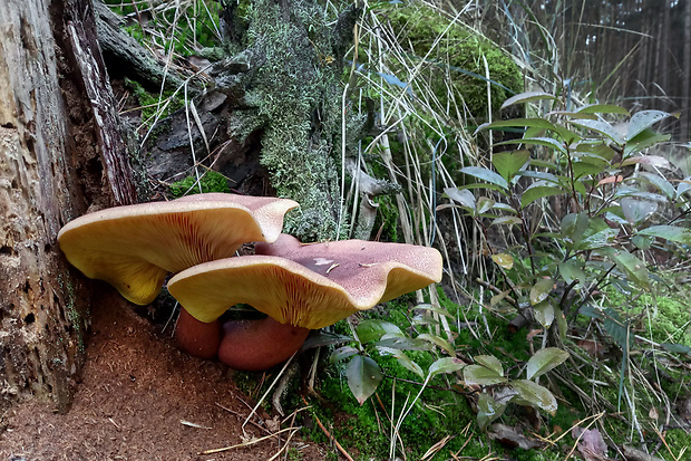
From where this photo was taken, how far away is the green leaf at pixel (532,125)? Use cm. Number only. 24.8
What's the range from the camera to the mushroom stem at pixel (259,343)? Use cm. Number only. 22.4
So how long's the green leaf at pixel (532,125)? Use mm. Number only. 49
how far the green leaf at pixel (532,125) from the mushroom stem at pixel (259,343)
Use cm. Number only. 16.9
